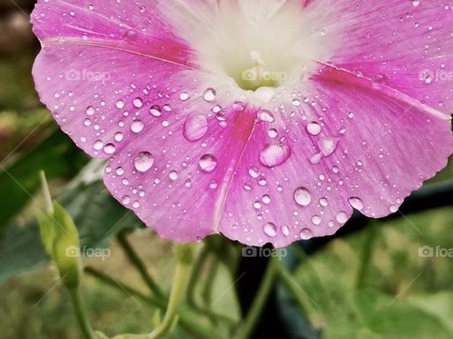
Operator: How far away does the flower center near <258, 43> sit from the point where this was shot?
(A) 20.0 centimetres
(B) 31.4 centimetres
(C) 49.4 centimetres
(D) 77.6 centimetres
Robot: (A)
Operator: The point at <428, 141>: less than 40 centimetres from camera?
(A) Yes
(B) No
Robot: (A)
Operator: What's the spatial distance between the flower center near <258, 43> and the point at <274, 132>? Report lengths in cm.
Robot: 2.3 centimetres
